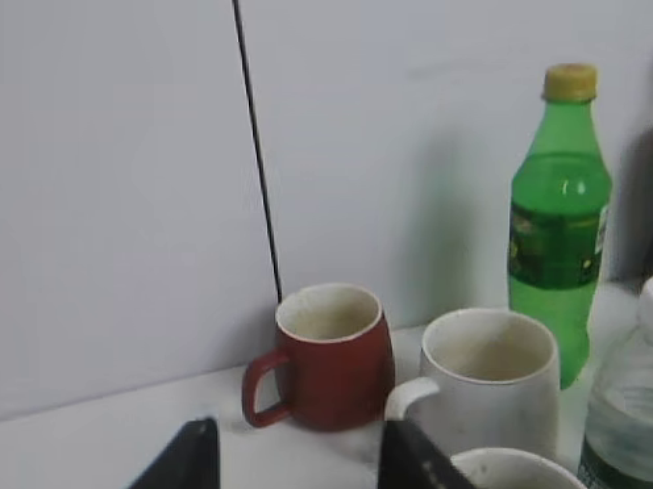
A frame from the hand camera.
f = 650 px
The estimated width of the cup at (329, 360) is 3.8 inches.
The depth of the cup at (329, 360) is 17.4 inches.
